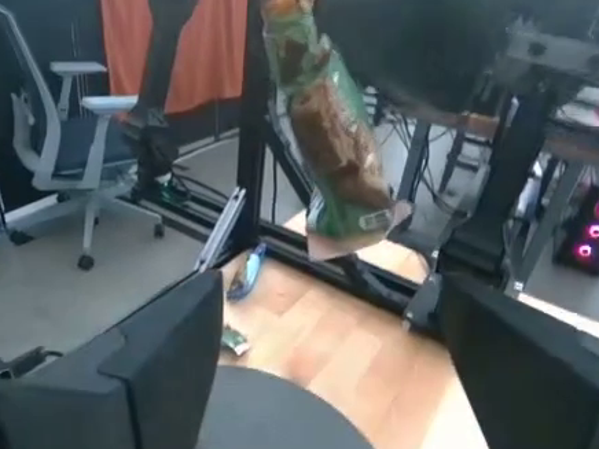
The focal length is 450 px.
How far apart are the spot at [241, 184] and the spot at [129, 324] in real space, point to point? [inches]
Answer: 25.8 in or so.
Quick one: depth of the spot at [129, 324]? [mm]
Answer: Looks like 77 mm.
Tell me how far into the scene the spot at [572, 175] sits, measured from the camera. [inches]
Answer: It's 62.2 in away.
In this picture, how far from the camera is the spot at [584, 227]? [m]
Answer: The camera is 2.312 m from the spot at [584, 227].
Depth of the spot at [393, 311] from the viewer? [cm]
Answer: About 66.0 cm.
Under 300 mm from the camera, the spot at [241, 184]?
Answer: no
